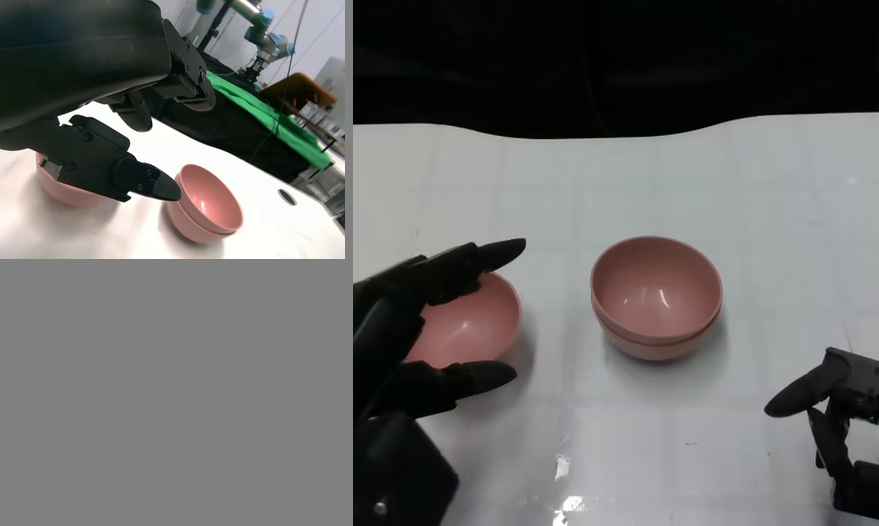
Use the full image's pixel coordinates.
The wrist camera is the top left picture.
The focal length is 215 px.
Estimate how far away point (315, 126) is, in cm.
89.8
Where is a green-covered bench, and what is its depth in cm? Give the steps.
Location: (259, 108)
Edge pixels: (219, 76), (330, 163)
Apparent size = sqrt((330 - 219)^2 + (163 - 76)^2) = 141 px
Real size: about 63.2 cm
Depth = focal length * real size / apparent size = 215 * 63.2 / 141 = 96.4 cm
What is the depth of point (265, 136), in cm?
92.6
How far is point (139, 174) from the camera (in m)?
0.111
